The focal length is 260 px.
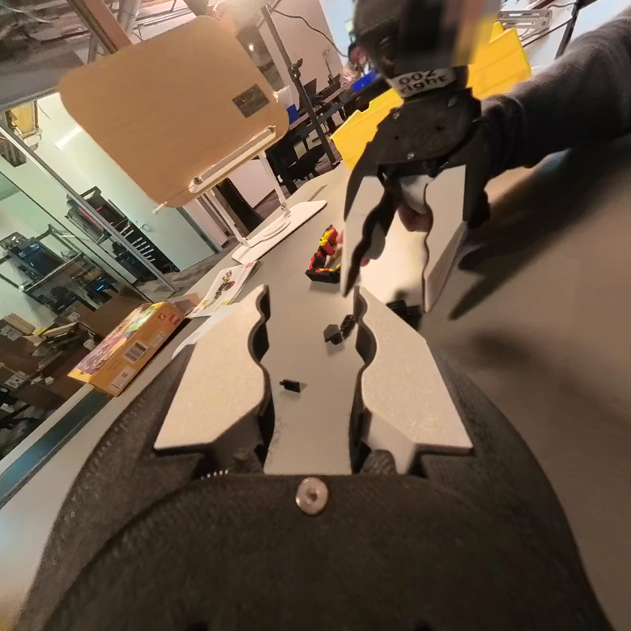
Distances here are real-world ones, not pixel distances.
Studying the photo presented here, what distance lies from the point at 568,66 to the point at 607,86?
0.035 m

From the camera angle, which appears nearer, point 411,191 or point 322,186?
point 411,191

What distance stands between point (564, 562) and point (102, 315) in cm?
297.6

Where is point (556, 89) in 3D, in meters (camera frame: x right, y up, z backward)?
(0.201, 0.189, -0.221)

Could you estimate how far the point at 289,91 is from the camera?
2042mm

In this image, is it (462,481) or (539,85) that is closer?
(462,481)

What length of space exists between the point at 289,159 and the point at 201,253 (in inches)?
89.10

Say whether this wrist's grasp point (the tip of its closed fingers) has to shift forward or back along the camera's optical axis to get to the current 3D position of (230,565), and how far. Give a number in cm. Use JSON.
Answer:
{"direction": "back", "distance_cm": 11.0}

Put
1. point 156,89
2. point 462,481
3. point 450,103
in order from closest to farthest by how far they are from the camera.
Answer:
point 462,481 → point 450,103 → point 156,89

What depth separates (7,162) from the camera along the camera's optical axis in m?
3.651

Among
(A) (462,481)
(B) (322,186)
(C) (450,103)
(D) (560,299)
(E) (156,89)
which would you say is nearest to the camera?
(A) (462,481)

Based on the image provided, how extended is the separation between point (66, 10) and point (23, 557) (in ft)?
12.912

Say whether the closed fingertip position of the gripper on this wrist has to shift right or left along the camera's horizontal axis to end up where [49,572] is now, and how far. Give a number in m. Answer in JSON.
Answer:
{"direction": "left", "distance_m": 0.044}

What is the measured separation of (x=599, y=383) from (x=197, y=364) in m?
0.179

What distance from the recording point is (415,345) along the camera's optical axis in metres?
0.093

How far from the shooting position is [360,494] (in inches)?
1.98

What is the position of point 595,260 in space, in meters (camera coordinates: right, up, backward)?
(0.181, 0.036, -0.171)

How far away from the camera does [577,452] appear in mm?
114

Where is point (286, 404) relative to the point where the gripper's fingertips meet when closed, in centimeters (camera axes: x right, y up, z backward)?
(-2.4, -8.8, -6.4)

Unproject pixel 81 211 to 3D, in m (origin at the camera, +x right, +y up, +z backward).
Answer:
(-3.575, 1.593, -4.042)

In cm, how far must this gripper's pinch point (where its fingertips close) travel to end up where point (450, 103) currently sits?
17.0

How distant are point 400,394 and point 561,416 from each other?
0.107 metres

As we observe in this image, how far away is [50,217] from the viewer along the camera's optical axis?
4175 millimetres

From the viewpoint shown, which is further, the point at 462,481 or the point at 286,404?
the point at 286,404

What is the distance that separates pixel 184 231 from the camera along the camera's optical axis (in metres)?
4.064

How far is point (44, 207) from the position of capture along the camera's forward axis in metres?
4.038

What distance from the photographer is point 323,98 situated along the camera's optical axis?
2.575 m
